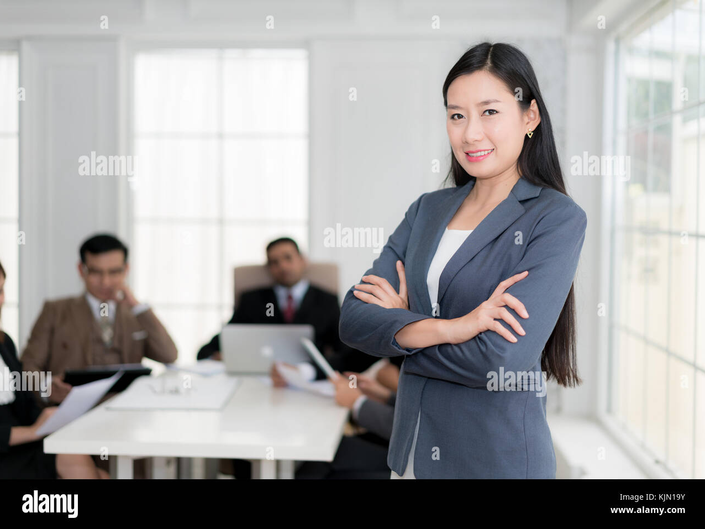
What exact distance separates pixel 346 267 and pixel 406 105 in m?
1.09

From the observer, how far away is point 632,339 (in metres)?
3.14

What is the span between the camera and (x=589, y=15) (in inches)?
131

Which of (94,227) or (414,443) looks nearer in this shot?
(414,443)

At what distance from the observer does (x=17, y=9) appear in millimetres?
3976

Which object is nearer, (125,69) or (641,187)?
(641,187)

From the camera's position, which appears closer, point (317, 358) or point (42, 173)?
point (317, 358)

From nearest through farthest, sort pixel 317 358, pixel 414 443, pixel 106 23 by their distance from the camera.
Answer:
pixel 414 443
pixel 317 358
pixel 106 23

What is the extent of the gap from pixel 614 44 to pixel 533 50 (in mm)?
525

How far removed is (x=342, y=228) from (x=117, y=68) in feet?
5.72

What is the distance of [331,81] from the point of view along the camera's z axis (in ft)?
13.2

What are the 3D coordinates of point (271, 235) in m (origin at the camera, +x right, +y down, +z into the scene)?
(-0.55, -0.20, 4.33)

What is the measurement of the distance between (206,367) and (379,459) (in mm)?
764

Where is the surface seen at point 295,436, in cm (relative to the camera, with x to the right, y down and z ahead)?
(-16, 48, 176)

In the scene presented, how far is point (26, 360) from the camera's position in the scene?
262 centimetres

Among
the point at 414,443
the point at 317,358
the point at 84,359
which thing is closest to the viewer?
the point at 414,443

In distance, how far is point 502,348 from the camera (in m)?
1.12

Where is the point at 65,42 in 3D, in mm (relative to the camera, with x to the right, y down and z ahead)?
(-1817, -1402, 4034)

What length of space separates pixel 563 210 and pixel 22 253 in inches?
150

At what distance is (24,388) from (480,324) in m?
1.65

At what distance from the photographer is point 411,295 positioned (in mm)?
1304

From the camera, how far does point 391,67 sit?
4.00 meters

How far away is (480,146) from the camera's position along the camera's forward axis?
1.25 metres
